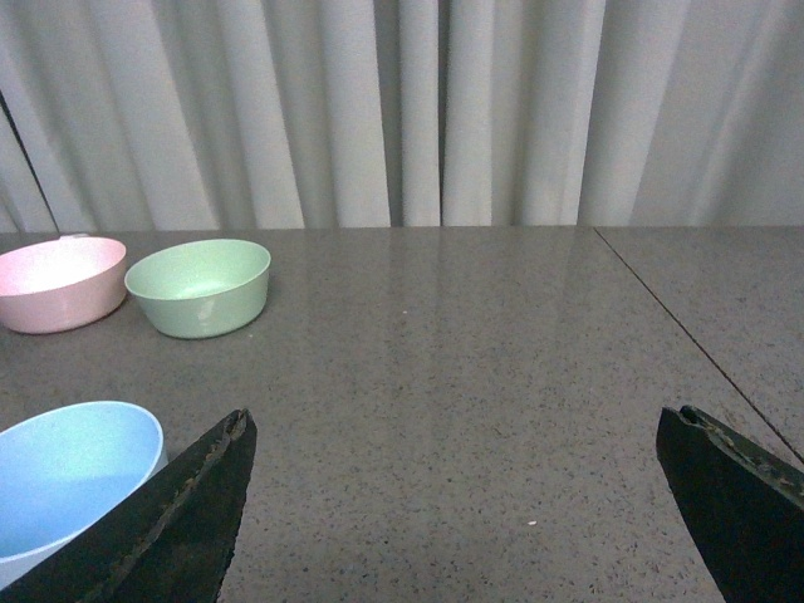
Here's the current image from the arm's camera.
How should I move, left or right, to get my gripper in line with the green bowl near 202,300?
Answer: left
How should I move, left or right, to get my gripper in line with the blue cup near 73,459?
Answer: left
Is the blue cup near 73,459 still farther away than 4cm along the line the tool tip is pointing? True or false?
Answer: true
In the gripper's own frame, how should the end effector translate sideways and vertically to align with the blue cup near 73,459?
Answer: 0.157m left / 0.101m down
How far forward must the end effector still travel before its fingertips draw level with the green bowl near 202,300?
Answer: around 0.255m
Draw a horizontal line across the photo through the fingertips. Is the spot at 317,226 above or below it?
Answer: above
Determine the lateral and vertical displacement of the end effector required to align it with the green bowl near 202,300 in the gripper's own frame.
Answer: 0.161m left / 0.116m down
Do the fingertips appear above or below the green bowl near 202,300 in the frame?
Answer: below
